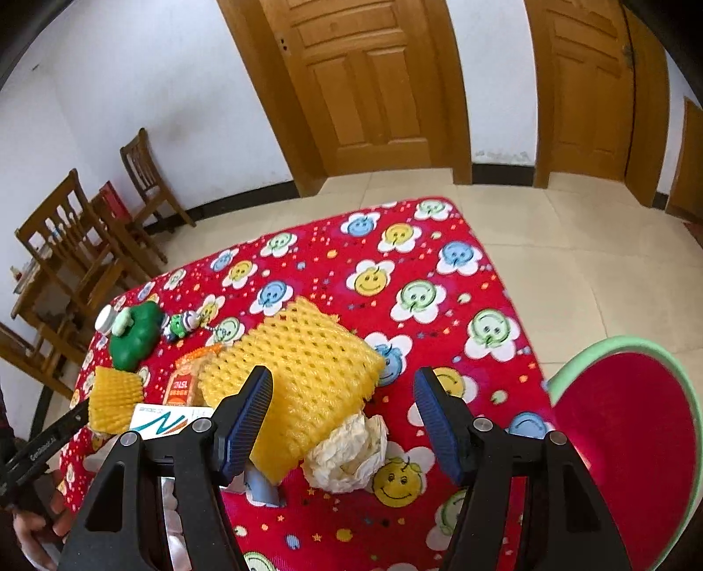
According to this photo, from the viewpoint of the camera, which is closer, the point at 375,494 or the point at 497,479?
the point at 497,479

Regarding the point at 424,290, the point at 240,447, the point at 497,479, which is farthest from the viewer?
the point at 424,290

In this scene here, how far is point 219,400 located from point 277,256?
17.7cm

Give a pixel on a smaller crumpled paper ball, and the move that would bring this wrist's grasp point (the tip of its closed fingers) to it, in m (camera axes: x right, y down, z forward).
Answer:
(352,448), offset (0.002, 0.029, -0.022)

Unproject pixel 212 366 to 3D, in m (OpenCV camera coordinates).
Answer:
(-0.072, 0.036, 0.132)

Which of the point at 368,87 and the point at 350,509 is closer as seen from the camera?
the point at 350,509

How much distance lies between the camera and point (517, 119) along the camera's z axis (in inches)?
33.30

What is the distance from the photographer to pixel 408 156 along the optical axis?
1.362 metres

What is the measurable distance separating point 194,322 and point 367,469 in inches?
8.09

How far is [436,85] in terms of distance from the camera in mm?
981

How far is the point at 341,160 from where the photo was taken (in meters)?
1.488

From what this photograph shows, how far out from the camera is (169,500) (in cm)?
11.3

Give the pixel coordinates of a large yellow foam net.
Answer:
(295, 369)

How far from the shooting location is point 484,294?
17.4 cm

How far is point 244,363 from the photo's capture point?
0.133 metres

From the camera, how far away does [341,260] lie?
0.779 feet

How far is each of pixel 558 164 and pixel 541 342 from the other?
1.193m

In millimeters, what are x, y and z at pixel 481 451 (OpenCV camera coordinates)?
(39, 43, 62)

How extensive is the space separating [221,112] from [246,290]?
1.489 m
